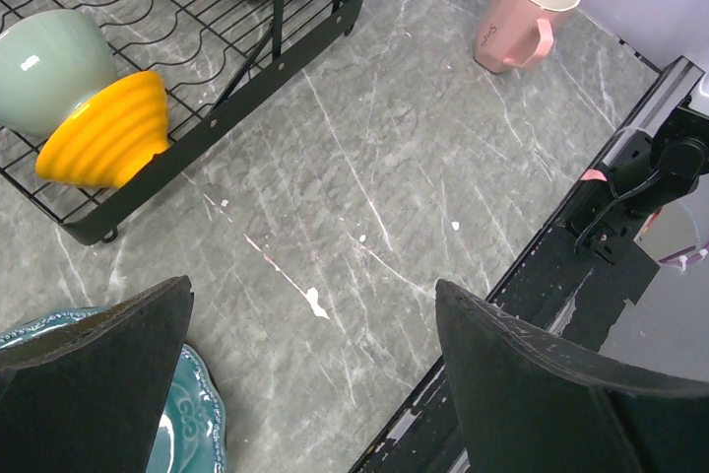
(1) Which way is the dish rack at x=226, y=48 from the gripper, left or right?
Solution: left
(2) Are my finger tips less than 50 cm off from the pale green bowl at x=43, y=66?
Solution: Yep.
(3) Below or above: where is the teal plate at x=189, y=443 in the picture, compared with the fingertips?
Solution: Below.
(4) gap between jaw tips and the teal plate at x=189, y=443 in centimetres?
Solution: 23.3
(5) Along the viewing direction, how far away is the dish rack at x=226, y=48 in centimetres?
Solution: 46.8
